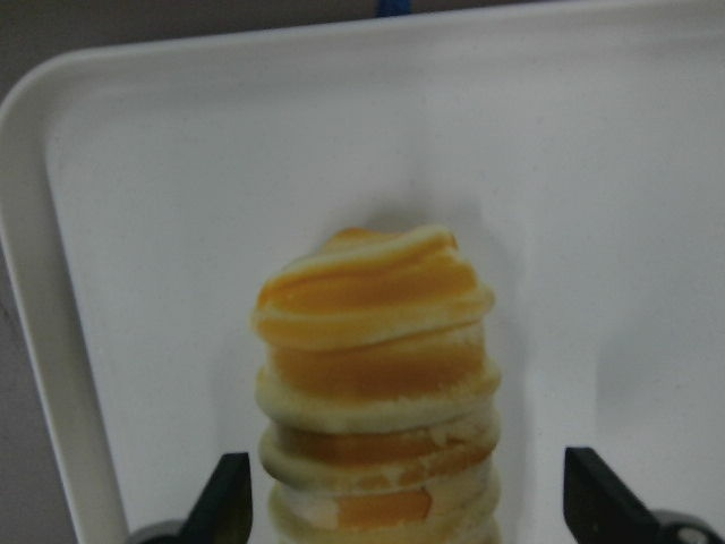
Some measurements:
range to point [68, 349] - 0.164 metres
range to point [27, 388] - 0.172 metres
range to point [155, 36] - 0.146 metres
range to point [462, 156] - 0.152 metres
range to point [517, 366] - 0.167 metres
